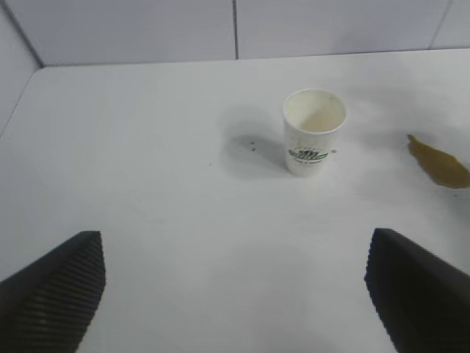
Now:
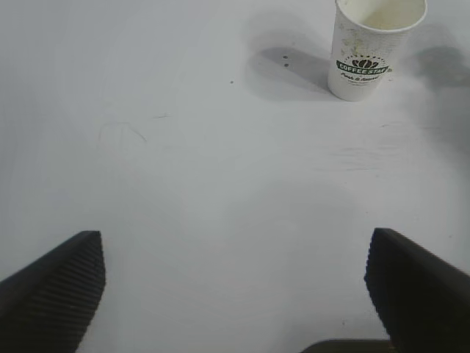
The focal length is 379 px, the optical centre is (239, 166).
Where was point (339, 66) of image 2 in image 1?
[291, 154]
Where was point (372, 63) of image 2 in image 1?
[314, 152]
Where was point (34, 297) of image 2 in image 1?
on the gripper
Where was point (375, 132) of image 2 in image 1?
[323, 203]
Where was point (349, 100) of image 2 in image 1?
[302, 177]
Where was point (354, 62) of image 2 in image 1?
[300, 152]
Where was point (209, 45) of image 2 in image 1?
[192, 134]
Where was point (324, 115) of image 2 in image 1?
[283, 190]
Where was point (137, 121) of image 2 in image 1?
[133, 199]
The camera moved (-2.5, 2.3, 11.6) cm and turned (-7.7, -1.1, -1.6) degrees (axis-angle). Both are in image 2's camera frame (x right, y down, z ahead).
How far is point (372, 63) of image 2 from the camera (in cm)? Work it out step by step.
In image 1: (314, 152)
Lens distortion: small
Corrected for the turn = (314, 152) rotated by (7.7, 1.1, 1.6) degrees = (324, 103)
Parallax in x = 324 - 372 = -48 px
Pixels from centre = 324 - 239 = 85 px
Depth = (focal length · move right - pixels from centre · move ahead) / parallax = (379 · (-2.5) - 85 · 11.6) / (-48) = (-947.5 - 986) / (-48) = -1933.5 / (-48) = 40.3 cm
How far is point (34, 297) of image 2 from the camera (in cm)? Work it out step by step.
In image 1: it moves with the camera, so can't triangulate
Depth ≈ 8.3 cm
